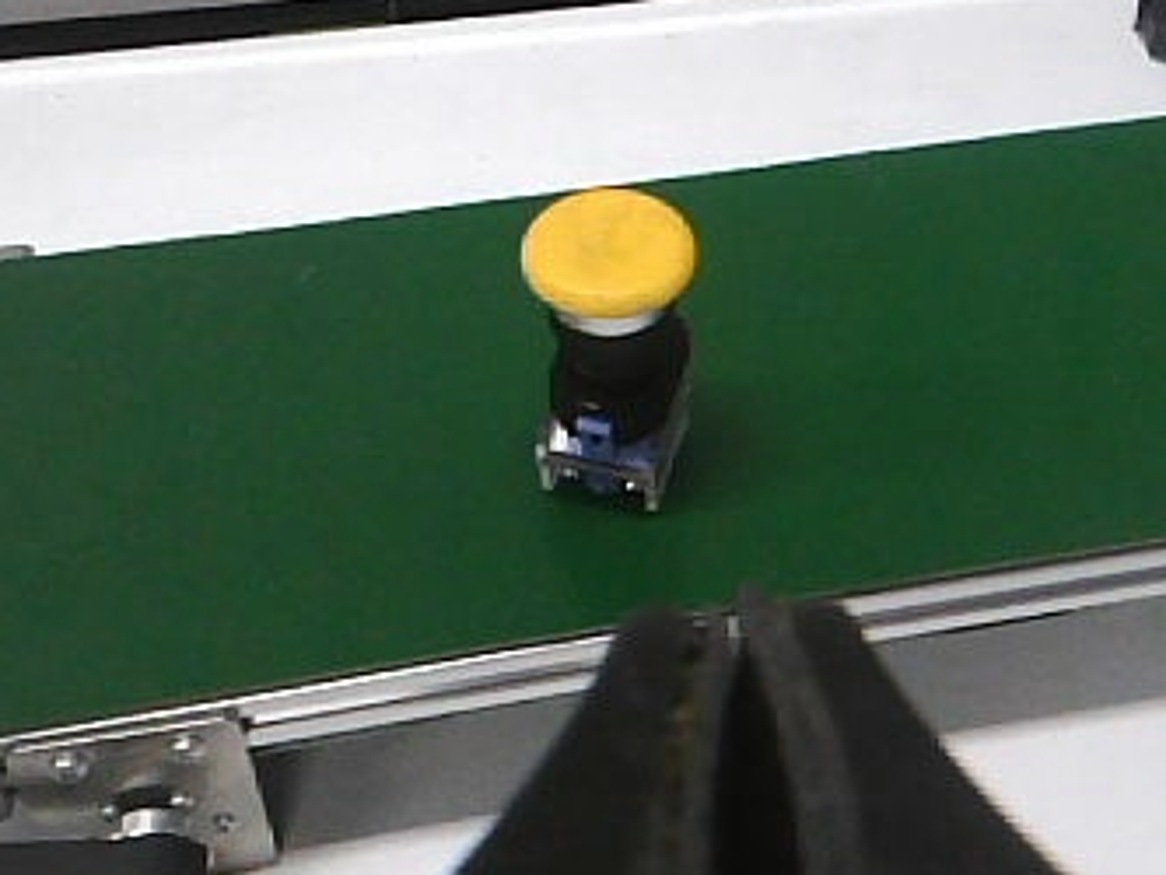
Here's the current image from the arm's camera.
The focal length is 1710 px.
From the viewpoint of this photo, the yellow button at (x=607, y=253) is 359 millimetres away.
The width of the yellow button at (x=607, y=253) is 36 millimetres.
